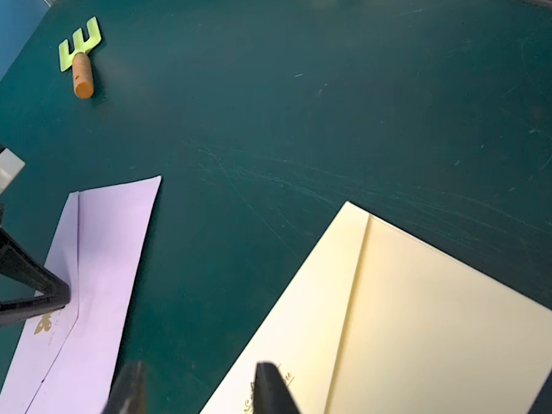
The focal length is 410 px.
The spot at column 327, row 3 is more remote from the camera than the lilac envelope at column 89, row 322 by 7.8 centimeters.
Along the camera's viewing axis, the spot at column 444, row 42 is 31.0 centimeters out.
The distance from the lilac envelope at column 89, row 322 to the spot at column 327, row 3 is 32.5 centimeters.
